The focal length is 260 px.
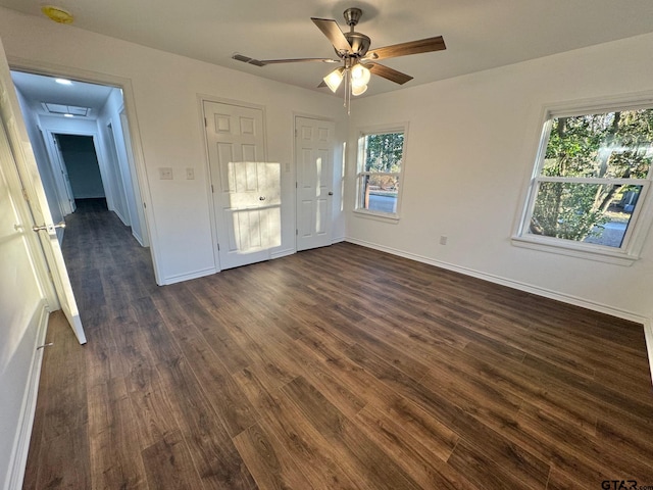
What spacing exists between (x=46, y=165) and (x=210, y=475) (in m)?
7.01

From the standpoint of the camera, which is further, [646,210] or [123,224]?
[123,224]

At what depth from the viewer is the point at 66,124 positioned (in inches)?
277

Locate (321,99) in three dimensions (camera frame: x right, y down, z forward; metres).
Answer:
(-0.07, -2.16, 3.93)

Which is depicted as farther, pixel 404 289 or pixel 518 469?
pixel 404 289

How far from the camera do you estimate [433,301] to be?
2.76 m

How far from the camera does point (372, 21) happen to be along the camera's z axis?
1.99 m

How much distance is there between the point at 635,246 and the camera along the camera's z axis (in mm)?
2367

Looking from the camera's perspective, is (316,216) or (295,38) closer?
(295,38)

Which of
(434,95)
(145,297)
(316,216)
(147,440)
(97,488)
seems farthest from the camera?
(316,216)

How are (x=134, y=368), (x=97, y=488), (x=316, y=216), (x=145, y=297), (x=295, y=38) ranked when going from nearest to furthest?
(x=97, y=488)
(x=134, y=368)
(x=295, y=38)
(x=145, y=297)
(x=316, y=216)

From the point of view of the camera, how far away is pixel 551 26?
1.99 meters

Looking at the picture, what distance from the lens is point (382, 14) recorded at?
1.89 m

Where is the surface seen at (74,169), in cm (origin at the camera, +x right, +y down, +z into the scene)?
(-927, -276, 974)

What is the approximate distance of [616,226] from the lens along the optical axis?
249cm

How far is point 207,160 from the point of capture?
3.05 m

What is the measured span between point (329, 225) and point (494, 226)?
2.43 meters

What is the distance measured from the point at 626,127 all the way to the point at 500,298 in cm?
187

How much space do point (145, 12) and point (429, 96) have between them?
3.02 meters

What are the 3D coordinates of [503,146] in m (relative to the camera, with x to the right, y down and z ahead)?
(1.95, -1.09, 2.91)

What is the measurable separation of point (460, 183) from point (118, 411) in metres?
3.79

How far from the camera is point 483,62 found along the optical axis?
2.70 metres

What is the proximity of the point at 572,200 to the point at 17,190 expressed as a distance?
4.88 meters
